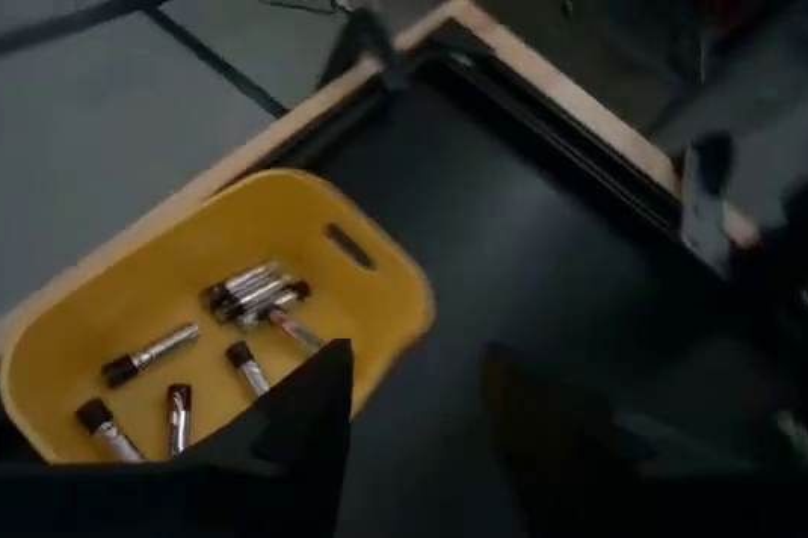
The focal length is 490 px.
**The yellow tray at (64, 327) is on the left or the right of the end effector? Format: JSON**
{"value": "left"}

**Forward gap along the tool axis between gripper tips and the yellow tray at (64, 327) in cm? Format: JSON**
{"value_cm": 6.2}

